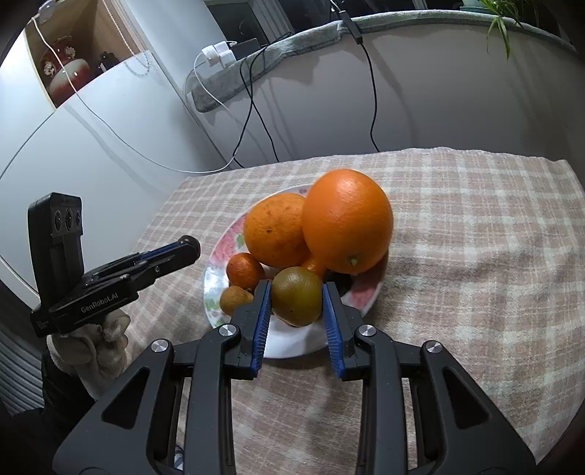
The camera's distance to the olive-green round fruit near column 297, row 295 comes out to 4.8in.
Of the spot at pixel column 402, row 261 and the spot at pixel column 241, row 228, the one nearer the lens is the spot at pixel column 402, row 261.
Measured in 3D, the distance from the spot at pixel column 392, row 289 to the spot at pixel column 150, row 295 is 13.1in.
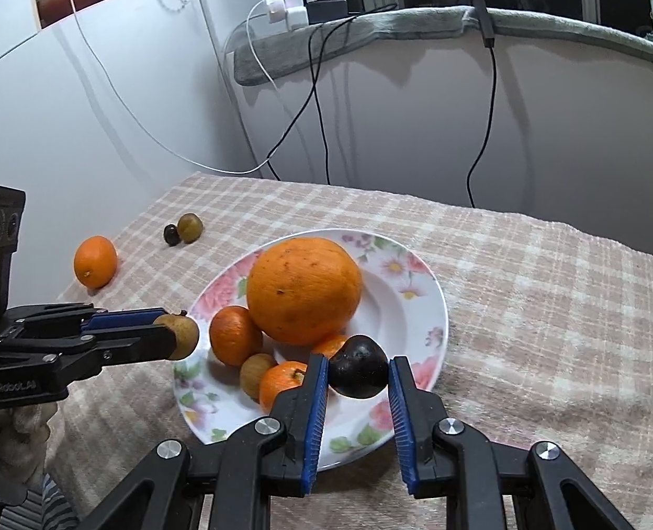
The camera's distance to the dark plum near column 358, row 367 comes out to 4.5in.
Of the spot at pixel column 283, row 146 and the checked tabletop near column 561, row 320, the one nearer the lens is the checked tabletop near column 561, row 320.
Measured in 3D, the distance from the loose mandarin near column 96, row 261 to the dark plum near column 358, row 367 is 15.0in.
